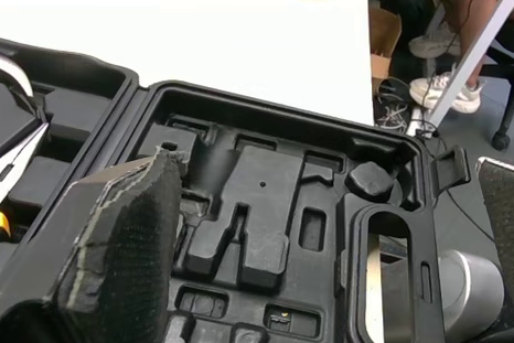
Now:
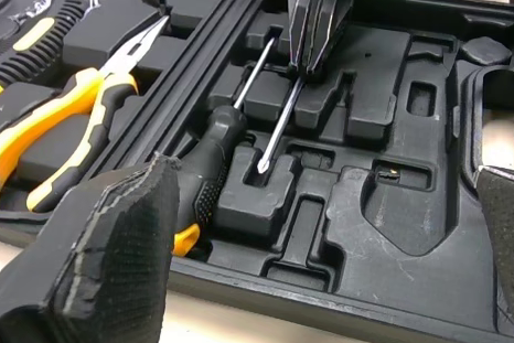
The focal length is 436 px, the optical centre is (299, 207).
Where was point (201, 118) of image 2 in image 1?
hidden
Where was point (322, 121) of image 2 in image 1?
[216, 264]
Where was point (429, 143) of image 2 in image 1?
[319, 284]
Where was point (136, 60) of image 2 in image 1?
[6, 188]
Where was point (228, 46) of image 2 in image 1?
hidden
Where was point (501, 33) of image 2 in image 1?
[384, 157]
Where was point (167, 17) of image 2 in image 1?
[45, 126]
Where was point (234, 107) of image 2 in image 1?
hidden
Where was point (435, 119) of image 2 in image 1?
[325, 255]
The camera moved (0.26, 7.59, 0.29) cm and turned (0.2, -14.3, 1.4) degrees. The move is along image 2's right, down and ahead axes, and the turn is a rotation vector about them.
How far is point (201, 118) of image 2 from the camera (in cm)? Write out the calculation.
Match in image 1: hidden, so can't triangulate
Estimated depth ≈ 22.5 cm
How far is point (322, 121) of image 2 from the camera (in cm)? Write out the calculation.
Match in image 1: (216, 264)
Lens distortion: small
Corrected for the turn = (216, 264) rotated by (-0.2, 14.3, -1.4) degrees = (327, 265)
Shift in y = 265 - 121 = 144 px
Pixels from centre = 265 - 207 = 58 px
Depth = (focal length · move down - pixels from centre · move ahead) / shift = (436 · 7.59 - 58 · 0.29) / 144 = (3309.24 - 16.82) / 144 = 3292.42 / 144 = 22.9 cm
